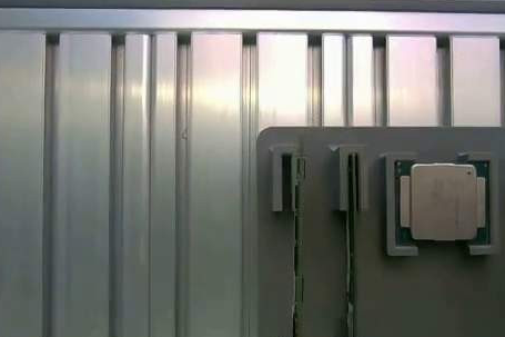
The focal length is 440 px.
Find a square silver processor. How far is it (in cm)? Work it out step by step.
Pixel: (438, 196)
Edge pixels: (401, 202), (481, 202)
Size in the image = 481 − 401 = 80 px
True size ≈ 4.5 cm
Depth = focal length × true size / size in the image = 440 × 4.5 / 80 = 24.8 cm
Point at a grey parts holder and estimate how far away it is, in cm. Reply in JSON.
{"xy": [441, 307], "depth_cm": 25.6}
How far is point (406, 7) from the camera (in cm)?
27.4
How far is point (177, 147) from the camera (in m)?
0.265
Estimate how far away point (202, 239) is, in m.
0.262
